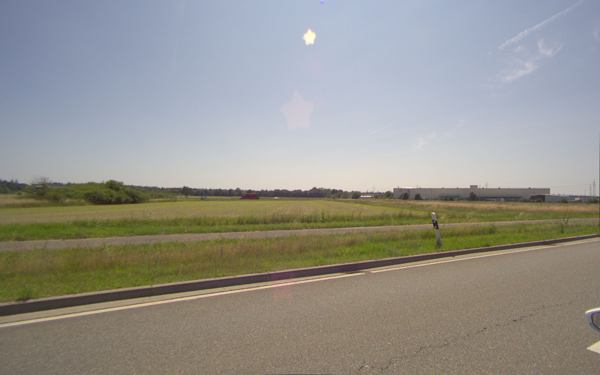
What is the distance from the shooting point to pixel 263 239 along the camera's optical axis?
410 inches

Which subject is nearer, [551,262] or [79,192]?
[551,262]

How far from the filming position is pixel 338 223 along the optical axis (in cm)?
1564

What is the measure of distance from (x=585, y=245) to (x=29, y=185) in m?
68.9

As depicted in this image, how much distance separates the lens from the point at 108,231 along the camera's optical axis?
36.7 ft

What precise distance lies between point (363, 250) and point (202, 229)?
6908mm

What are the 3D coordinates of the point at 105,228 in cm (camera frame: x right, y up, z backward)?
(-760, -143, -1186)

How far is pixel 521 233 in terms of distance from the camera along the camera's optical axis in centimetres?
1154

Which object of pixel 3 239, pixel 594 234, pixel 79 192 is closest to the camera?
pixel 3 239

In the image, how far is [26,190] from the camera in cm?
5179

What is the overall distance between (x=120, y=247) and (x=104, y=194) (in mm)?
63256

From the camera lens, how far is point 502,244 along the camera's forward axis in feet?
32.5

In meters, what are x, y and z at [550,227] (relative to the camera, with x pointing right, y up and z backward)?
(11.64, -1.73, -14.45)

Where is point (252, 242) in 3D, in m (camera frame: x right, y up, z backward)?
(-1.60, -1.63, -9.93)

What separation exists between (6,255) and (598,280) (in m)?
12.4

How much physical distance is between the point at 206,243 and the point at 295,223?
6.03m

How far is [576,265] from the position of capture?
7091 millimetres

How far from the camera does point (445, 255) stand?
8.35 meters

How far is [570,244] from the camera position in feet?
34.4

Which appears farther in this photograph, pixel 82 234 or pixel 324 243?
pixel 82 234

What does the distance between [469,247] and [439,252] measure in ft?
4.37

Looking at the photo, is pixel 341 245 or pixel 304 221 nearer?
pixel 341 245

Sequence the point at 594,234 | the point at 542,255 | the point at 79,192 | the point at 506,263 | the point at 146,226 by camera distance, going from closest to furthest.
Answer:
the point at 506,263, the point at 542,255, the point at 146,226, the point at 594,234, the point at 79,192
